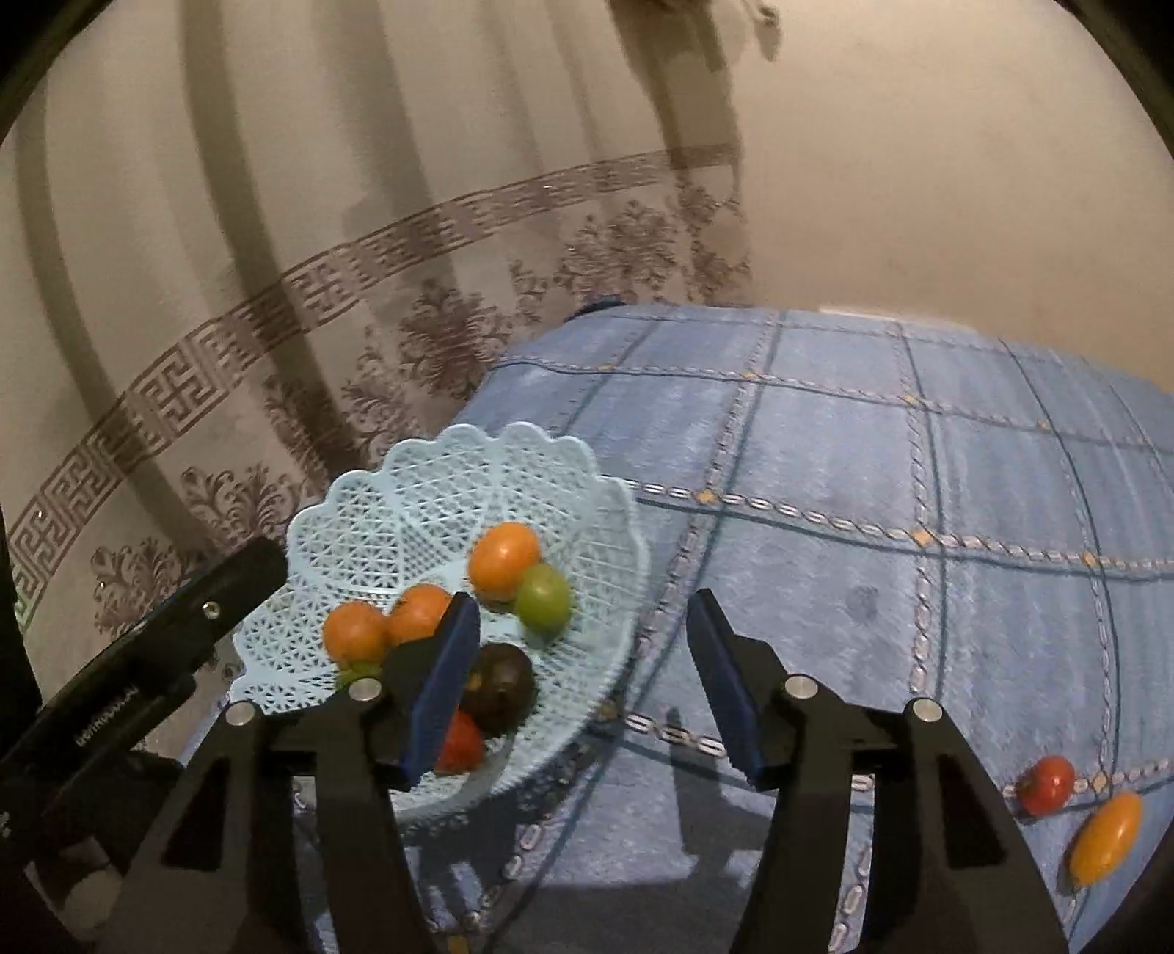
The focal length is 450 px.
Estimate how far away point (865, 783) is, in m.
0.119
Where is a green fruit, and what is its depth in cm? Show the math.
Position in the image: (544, 601)
Edge pixels: (536, 630), (555, 569)
Size in pixels = √((555 - 536)² + (630 - 569)²) = 64 px
Real size ≈ 3.0 cm
Depth = focal length × real size / size in pixels = 450 × 3.0 / 64 = 21.1 cm
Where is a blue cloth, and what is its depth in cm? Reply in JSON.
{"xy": [927, 511], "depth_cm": 19.7}
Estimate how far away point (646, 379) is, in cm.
35.2
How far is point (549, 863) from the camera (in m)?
0.128
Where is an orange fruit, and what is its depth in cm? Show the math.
Position in the image: (507, 551)
Edge pixels: (476, 543), (523, 575)
Size in pixels = √((523 - 476)² + (575 - 543)²) = 57 px
Real size ≈ 2.9 cm
Depth = focal length × real size / size in pixels = 450 × 2.9 / 57 = 22.9 cm
